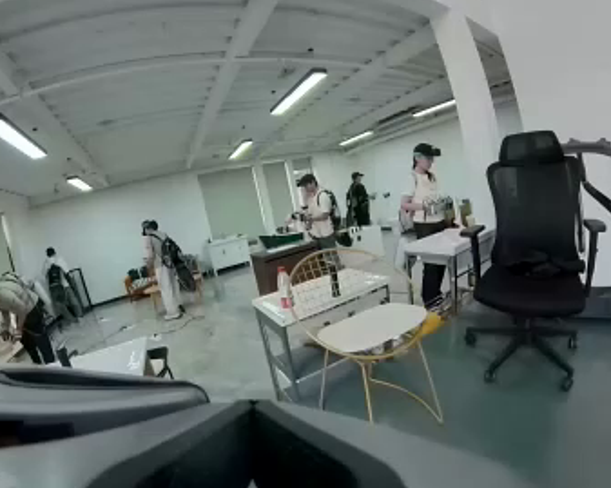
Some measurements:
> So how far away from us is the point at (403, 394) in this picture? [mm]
I'd say 1187 mm.
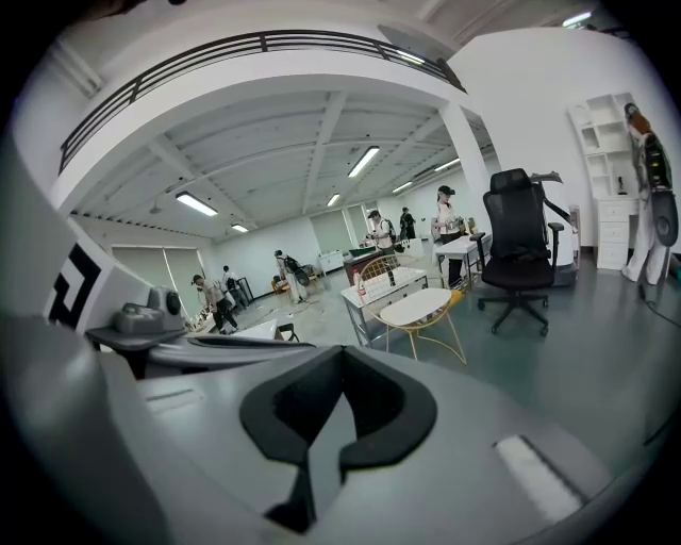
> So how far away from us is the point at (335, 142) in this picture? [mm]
I'd say 2226 mm.
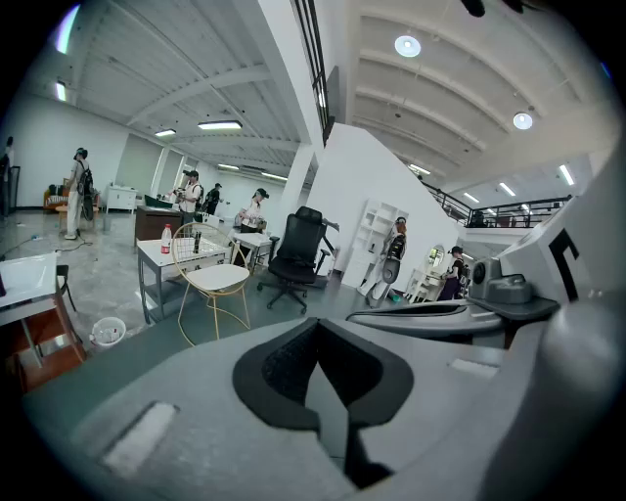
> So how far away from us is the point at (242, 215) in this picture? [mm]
I'd say 2284 mm.
